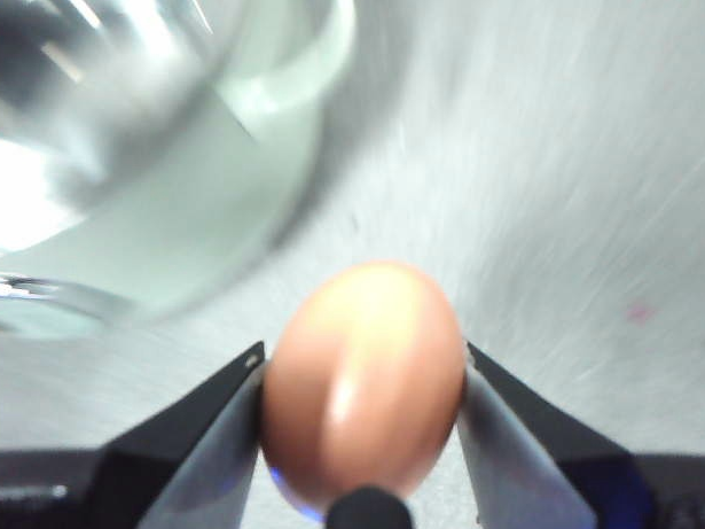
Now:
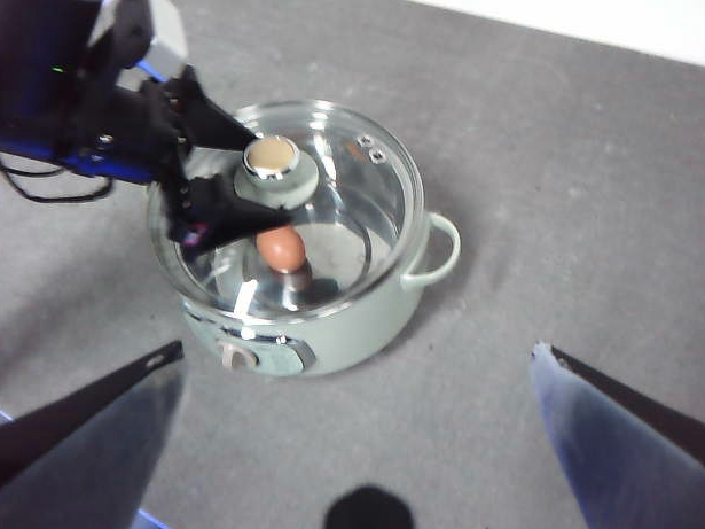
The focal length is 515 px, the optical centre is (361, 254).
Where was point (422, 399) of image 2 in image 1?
hidden
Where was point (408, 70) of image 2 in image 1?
out of view
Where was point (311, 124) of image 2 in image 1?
out of view
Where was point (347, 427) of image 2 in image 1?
hidden
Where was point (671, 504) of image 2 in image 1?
on the gripper
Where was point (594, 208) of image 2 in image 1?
out of view
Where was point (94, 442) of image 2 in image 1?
on the gripper
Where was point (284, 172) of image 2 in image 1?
out of view
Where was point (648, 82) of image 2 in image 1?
out of view
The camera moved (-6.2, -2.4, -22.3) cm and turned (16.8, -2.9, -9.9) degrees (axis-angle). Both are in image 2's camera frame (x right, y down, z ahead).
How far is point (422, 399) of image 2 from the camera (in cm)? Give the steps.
In image 1: hidden, so can't triangulate
Depth ≈ 49.0 cm
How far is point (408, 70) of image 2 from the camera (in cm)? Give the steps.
In image 1: out of view, so can't triangulate
Depth ≈ 74.1 cm
